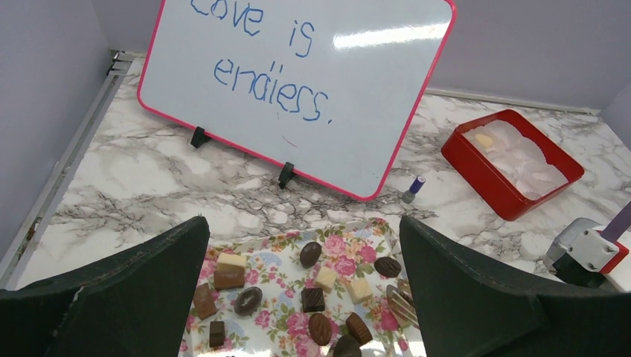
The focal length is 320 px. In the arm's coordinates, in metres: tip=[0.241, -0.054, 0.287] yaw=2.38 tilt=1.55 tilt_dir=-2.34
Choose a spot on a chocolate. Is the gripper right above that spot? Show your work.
Chocolate: pixel (251, 297)
Where the gripper would land: (267, 351)
Error right in the picture ≈ -0.024 m
Error up in the picture ≈ 0.053 m
Picture right, in the arm's axes = (cos(yaw), sin(yaw)) = (cos(2.38), sin(2.38)) = (-0.724, 0.690)
Picture up, in the arm's axes = (-sin(yaw), cos(yaw)) = (-0.690, -0.724)
Move = error right × picture right + error up × picture up = -0.024 × (-0.724, 0.690) + 0.053 × (-0.690, -0.724) = (-0.019, -0.055) m
Goal = tip + move = (0.241, -0.054) + (-0.019, -0.055) = (0.222, -0.109) m
Length of the move = √((-0.019)² + (-0.055)²) = 0.058 m
Lined up (within 0.02 m)? 0.058 ≥ 0.02, so no
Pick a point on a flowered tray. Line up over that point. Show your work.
Flowered tray: pixel (268, 334)
Where the gripper would land: (267, 351)
Error right in the picture ≈ 0.000 m
Error up in the picture ≈ 0.018 m
Picture right, in the arm's axes = (cos(yaw), sin(yaw)) = (cos(2.38), sin(2.38)) = (-0.724, 0.690)
Picture up, in the arm's axes = (-sin(yaw), cos(yaw)) = (-0.690, -0.724)
Move = error right × picture right + error up × picture up = 0.000 × (-0.724, 0.690) + 0.018 × (-0.690, -0.724) = (-0.012, -0.013) m
Goal = tip + move = (0.241, -0.054) + (-0.012, -0.013) = (0.229, -0.067) m
Length of the move = √((-0.012)² + (-0.013)²) = 0.018 m
Lined up already (within 0.02 m)? 0.018 < 0.02, so yes
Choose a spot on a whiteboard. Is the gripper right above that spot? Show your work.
Whiteboard: pixel (296, 76)
Where the gripper would land: (267, 351)
Error right in the picture ≈ 0.005 m
Error up in the picture ≈ 0.339 m
Picture right, in the arm's axes = (cos(yaw), sin(yaw)) = (cos(2.38), sin(2.38)) = (-0.724, 0.690)
Picture up, in the arm's axes = (-sin(yaw), cos(yaw)) = (-0.690, -0.724)
Move = error right × picture right + error up × picture up = 0.005 × (-0.724, 0.690) + 0.339 × (-0.690, -0.724) = (-0.238, -0.242) m
Goal = tip + move = (0.241, -0.054) + (-0.238, -0.242) = (0.003, -0.296) m
Length of the move = √((-0.238)² + (-0.242)²) = 0.339 m
Lined up (within 0.02 m)? 0.339 ≥ 0.02, so no
